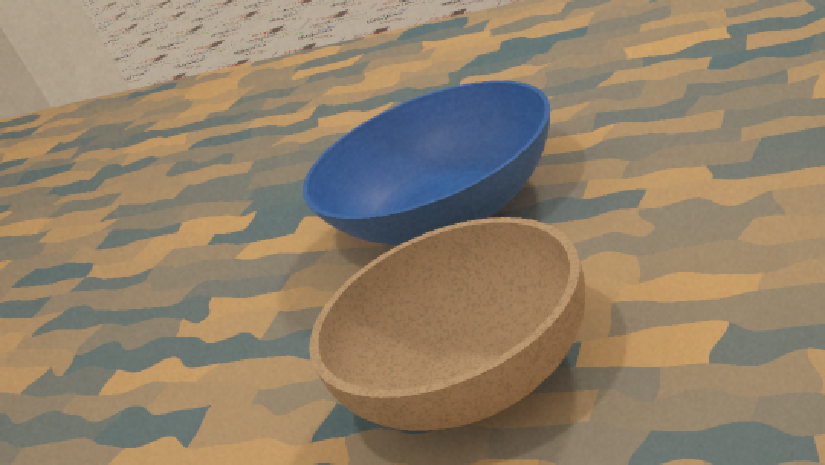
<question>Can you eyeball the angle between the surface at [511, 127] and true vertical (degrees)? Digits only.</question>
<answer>40</answer>
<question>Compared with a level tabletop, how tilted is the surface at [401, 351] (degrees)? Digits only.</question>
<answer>34</answer>
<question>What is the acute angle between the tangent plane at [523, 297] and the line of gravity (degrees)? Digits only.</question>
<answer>54</answer>
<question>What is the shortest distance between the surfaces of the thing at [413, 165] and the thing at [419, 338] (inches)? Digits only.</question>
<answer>1</answer>
